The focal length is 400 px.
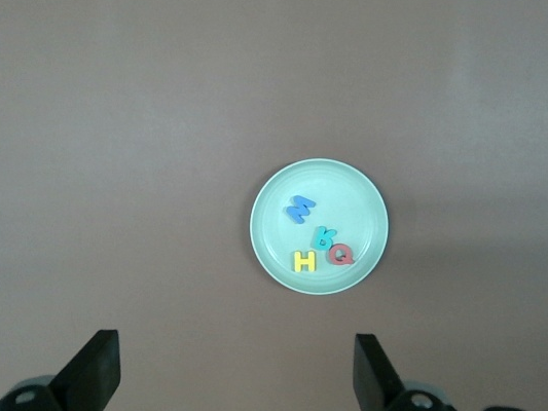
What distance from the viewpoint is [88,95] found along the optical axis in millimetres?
598

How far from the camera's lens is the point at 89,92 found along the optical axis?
0.597 m

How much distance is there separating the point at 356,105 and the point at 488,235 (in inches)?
10.99

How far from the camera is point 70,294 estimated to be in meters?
0.628

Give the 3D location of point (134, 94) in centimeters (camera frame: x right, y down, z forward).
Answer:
(-21.2, -16.9, 59.6)

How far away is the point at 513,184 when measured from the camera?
595mm

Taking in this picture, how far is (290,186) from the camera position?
600 millimetres

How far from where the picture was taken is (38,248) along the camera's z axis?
2.040 feet

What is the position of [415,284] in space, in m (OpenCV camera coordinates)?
(0.216, 0.120, 0.613)

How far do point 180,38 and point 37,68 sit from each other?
0.744ft

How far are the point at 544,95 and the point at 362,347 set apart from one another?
0.609m

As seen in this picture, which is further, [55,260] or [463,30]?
[55,260]

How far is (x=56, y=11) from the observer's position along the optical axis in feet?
1.927

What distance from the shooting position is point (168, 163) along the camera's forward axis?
0.605 m

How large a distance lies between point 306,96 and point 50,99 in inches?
15.44

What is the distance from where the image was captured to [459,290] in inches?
24.09

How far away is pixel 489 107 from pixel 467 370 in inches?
15.80

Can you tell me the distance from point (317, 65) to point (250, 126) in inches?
5.25

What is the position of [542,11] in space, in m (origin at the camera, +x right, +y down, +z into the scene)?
(0.382, -0.276, 0.572)
